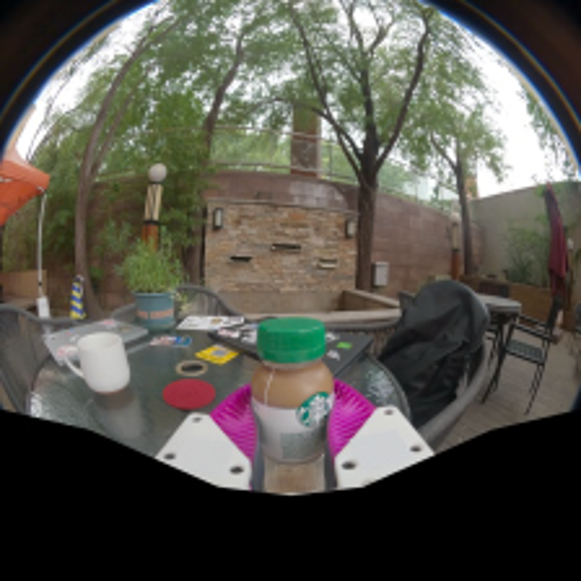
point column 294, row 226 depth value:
11.6 feet
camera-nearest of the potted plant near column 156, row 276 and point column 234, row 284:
the potted plant near column 156, row 276
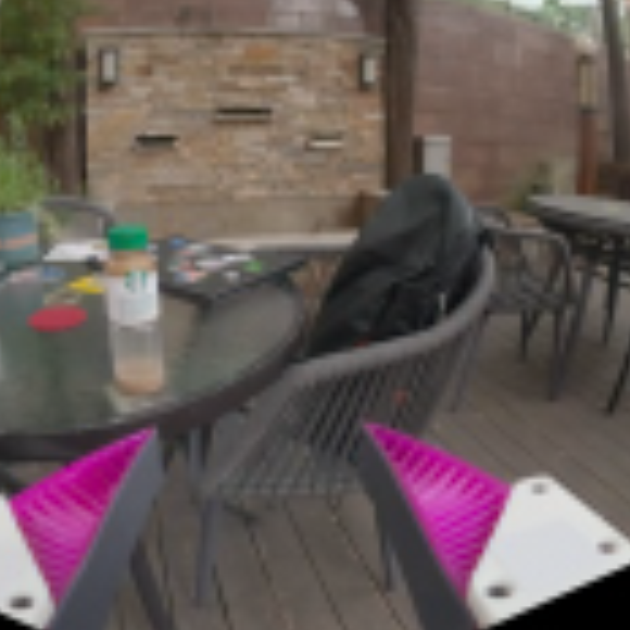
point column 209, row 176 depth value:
11.9 feet
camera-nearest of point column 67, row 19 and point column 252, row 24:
point column 67, row 19
